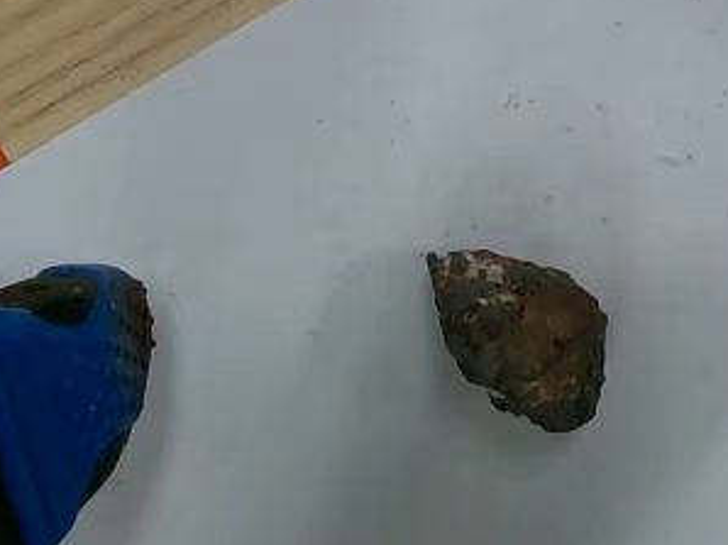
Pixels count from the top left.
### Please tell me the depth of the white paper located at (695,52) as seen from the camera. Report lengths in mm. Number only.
125

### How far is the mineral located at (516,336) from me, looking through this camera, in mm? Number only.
108

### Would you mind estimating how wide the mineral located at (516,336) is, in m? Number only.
0.020

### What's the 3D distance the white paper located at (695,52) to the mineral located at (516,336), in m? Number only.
0.047

